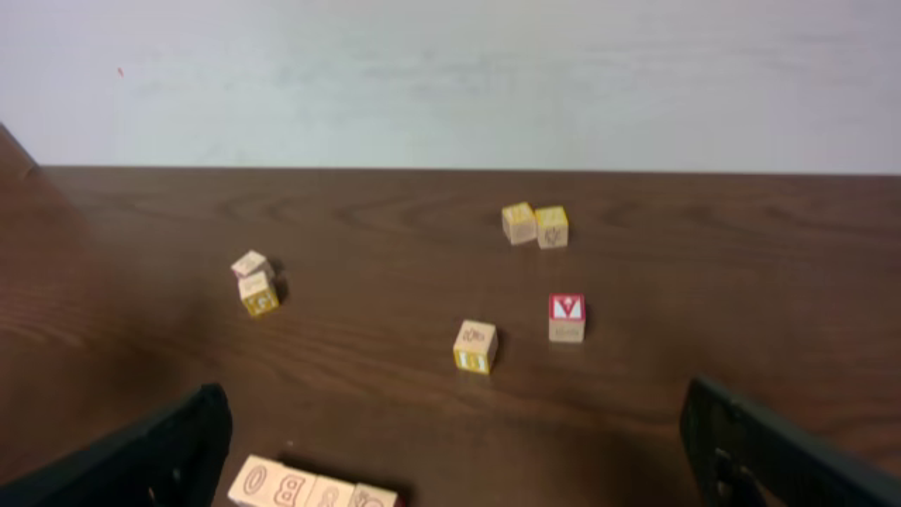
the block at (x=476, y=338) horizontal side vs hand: Right.
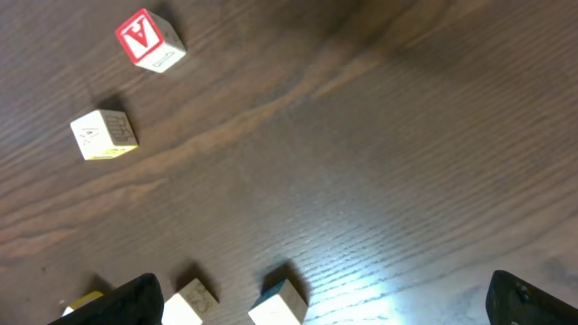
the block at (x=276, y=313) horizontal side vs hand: Left.
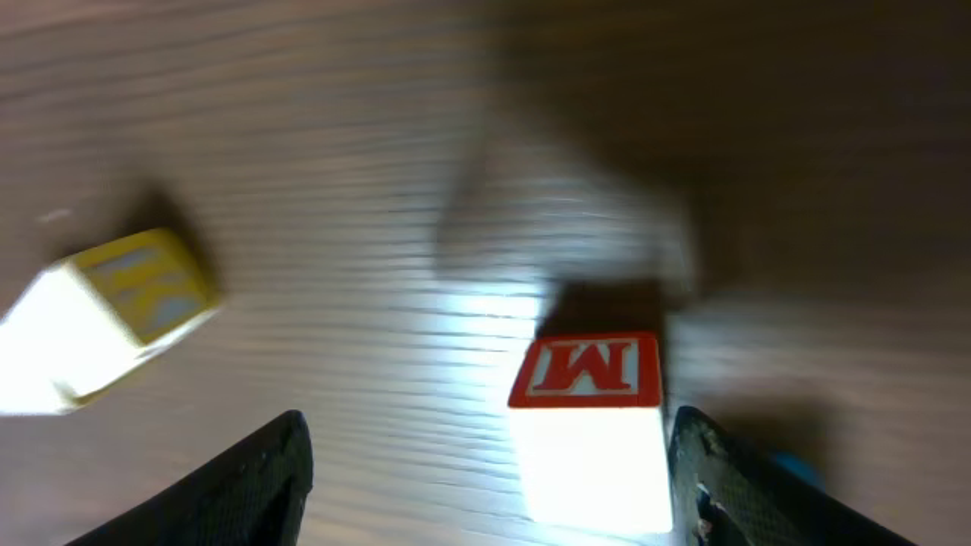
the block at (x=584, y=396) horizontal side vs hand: Right.
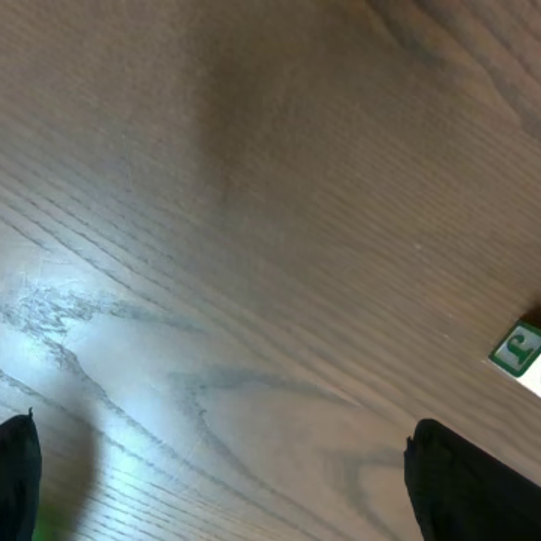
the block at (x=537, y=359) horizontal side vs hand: Right.
